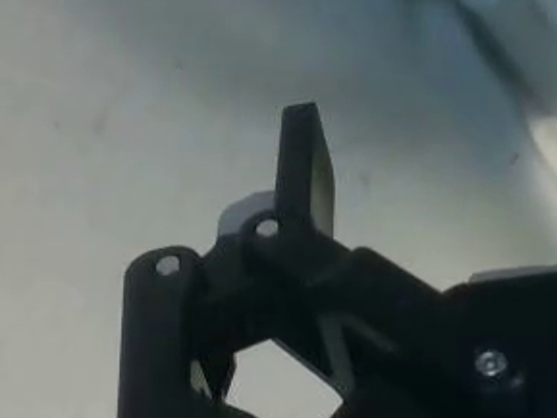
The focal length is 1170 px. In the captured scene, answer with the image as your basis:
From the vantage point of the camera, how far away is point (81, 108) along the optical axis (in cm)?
50.9

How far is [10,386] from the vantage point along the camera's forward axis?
1.797ft

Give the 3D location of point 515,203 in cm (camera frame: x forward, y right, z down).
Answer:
(58.7, 12.0, -0.3)

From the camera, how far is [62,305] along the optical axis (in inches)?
21.30

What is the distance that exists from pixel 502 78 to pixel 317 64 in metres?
0.092

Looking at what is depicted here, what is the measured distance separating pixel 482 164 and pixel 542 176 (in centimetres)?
3.3

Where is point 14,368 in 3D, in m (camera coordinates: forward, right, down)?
(0.545, -0.120, 0.073)

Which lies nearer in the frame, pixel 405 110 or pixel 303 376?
pixel 405 110

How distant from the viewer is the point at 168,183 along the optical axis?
1.750 feet

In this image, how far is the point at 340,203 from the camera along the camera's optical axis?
56.3 centimetres

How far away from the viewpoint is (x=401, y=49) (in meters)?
0.538

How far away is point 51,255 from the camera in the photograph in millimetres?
530

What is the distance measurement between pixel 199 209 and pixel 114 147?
0.050 m

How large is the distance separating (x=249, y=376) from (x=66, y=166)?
5.70 inches

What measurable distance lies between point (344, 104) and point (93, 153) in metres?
0.115

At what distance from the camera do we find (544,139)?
572mm

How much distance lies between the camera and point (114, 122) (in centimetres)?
51.5

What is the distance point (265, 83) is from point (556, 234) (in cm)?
18.0

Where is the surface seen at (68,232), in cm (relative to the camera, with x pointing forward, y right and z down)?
(52.8, -9.3, 1.1)
